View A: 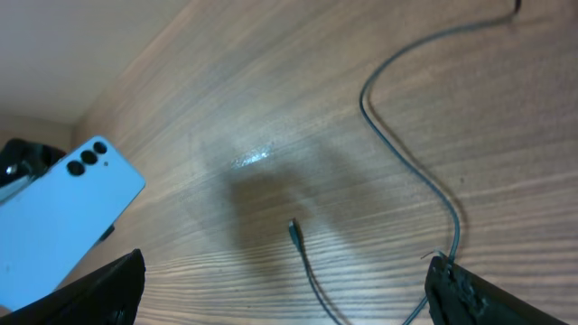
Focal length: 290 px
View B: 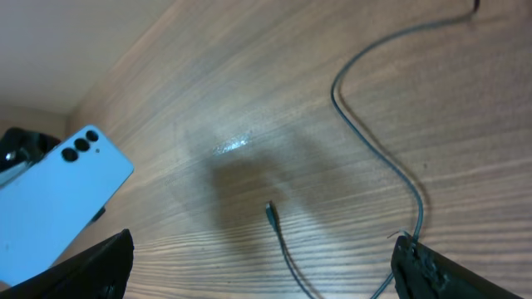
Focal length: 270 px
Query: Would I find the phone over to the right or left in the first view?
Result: left
